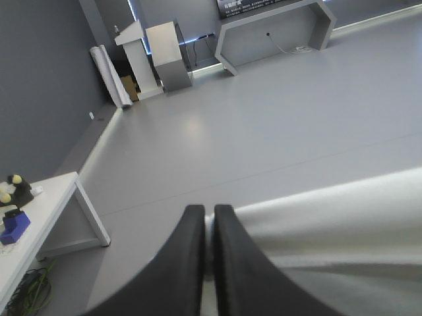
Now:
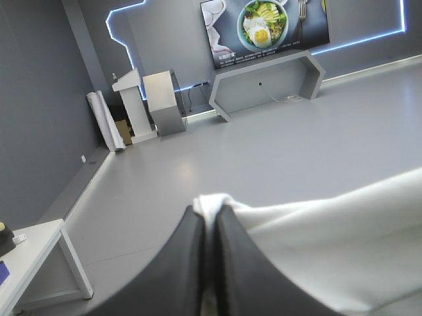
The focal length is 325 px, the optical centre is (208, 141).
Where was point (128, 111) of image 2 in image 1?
[133, 66]
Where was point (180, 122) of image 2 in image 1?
[186, 77]
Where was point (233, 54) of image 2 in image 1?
[239, 2]
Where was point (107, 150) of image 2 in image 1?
[114, 107]
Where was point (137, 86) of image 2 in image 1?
[140, 39]
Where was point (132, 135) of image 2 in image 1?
[138, 91]
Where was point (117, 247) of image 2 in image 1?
[130, 198]
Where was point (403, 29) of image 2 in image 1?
out of view
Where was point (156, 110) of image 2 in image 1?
[161, 65]
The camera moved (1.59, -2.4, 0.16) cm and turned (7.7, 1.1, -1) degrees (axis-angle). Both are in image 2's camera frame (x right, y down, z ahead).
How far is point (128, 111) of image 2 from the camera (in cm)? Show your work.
Match in image 1: (133, 66)
Lens distortion: small
Without the rotation = (133, 66) rotated by (-7.7, -1.1, 1) degrees = (129, 109)
Shift in y = 109 - 111 = -2 px, too small to triangulate
Depth ~ 569.9 cm
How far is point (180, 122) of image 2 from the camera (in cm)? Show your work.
Match in image 1: (186, 77)
Lens distortion: small
Without the rotation = (186, 77) rotated by (-7.7, -1.1, 1) degrees = (181, 121)
Shift in x = 181 - 180 = 1 px, too small to triangulate
Depth ~ 551.3 cm
